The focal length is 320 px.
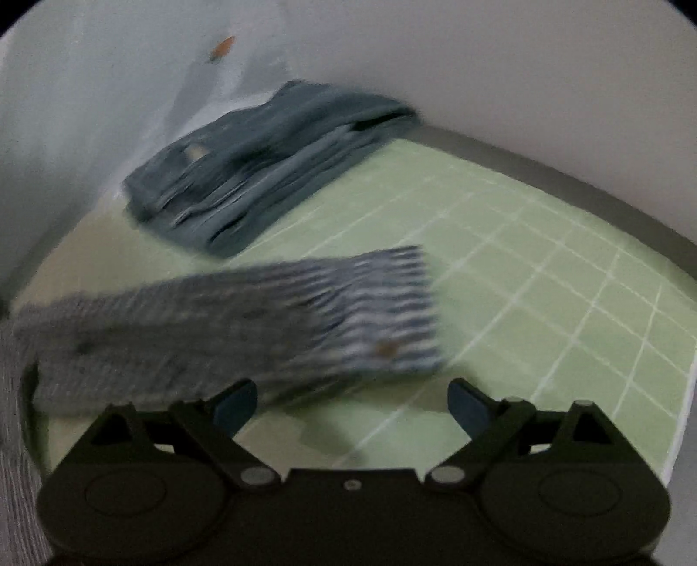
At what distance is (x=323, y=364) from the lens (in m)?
0.157

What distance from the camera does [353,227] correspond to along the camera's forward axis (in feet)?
0.757

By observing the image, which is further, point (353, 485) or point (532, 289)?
point (532, 289)

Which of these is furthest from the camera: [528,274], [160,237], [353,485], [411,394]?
[160,237]

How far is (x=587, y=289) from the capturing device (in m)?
0.157

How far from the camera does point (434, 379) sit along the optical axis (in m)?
0.145

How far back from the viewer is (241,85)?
46.6 centimetres

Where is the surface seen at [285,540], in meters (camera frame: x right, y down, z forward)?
(-0.011, 0.037, 0.038)

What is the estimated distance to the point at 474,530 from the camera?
38 millimetres

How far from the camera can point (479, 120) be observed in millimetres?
302

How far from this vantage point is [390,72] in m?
0.348

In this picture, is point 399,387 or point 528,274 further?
point 528,274

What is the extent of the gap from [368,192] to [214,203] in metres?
0.134

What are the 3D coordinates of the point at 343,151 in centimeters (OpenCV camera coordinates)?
(-1.2, -15.1, 30.7)

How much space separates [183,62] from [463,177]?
50.0cm

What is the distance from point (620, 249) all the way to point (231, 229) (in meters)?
0.307

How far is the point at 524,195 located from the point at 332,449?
0.229 meters

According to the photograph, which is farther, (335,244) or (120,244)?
(120,244)

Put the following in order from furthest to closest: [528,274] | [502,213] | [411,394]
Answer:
[502,213]
[528,274]
[411,394]

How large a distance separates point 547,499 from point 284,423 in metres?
0.125

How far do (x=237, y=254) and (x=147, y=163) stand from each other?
20.8cm

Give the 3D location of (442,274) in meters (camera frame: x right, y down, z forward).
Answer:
(0.052, -0.014, 0.186)

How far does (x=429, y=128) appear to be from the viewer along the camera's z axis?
337mm
